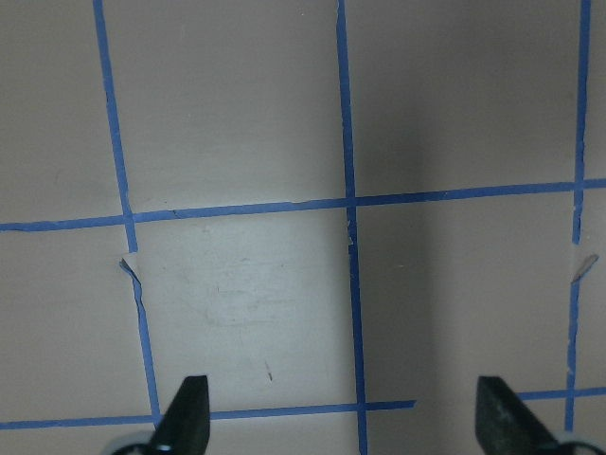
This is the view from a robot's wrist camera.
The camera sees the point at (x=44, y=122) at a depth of 18.1 inches.
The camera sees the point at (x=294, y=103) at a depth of 17.8 inches.
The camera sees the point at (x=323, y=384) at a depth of 20.0 inches.
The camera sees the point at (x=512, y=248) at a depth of 18.8 inches.
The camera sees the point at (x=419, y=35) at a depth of 17.3 inches.
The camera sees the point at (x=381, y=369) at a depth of 19.8 inches.
